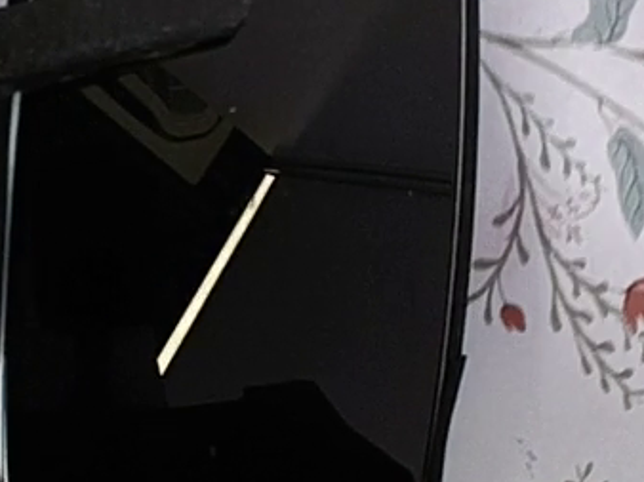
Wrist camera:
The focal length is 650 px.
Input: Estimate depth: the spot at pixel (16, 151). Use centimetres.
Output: 8.5cm
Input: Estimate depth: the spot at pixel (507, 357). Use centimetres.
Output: 12.9cm
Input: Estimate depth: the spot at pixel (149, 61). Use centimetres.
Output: 8.9cm
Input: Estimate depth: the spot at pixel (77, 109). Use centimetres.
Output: 8.8cm
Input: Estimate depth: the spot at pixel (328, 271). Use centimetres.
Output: 10.0cm
